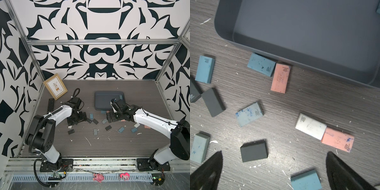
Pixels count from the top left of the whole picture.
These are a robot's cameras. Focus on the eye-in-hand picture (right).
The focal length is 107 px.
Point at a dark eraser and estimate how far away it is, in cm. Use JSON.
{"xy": [253, 152], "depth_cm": 18.1}
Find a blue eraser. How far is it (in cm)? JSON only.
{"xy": [305, 180], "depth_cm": 17.2}
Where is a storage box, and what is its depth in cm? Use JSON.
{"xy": [310, 32], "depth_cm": 18.0}
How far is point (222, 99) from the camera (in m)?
0.199
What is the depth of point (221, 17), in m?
0.163
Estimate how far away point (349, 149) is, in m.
0.164
